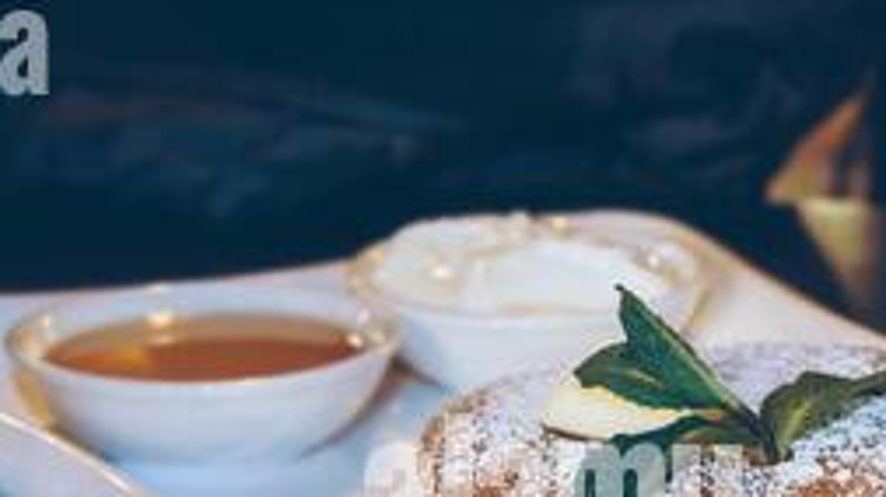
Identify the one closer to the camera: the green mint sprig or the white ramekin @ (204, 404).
the green mint sprig

